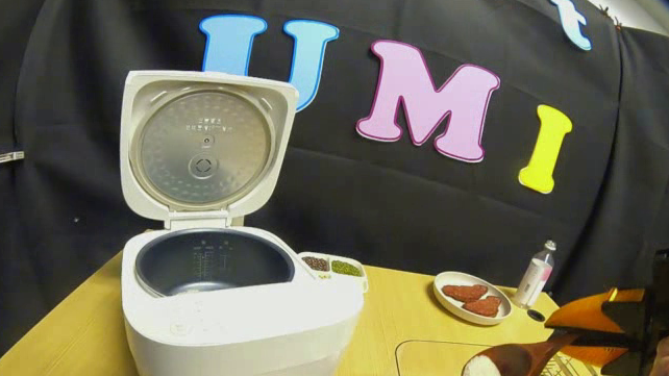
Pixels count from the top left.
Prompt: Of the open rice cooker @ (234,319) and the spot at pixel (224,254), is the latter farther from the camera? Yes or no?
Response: yes

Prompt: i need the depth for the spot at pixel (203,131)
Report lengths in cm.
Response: roughly 44 centimeters

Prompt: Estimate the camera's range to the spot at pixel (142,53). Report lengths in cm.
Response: roughly 68 centimeters

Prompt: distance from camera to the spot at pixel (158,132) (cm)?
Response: roughly 40 centimeters

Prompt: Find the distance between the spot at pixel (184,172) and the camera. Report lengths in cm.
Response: roughly 45 centimeters

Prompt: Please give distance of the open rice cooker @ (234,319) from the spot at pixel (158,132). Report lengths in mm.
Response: roughly 308 millimeters

